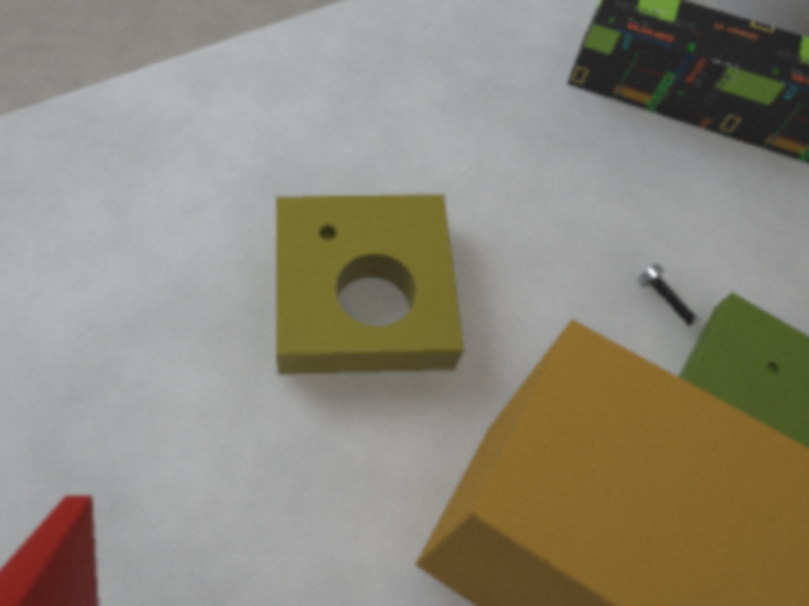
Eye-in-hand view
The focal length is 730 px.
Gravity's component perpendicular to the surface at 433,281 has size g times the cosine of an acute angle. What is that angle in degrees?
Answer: 0
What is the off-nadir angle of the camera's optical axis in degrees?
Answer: 26
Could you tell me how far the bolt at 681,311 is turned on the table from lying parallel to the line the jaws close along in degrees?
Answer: 58
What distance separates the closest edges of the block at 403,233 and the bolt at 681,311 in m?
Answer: 0.08
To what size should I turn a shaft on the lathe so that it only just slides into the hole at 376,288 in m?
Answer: 0.03
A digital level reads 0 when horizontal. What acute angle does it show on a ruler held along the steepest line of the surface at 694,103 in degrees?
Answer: 90
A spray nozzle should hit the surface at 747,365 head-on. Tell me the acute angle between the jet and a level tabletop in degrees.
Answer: 90
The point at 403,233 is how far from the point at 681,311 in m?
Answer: 0.12
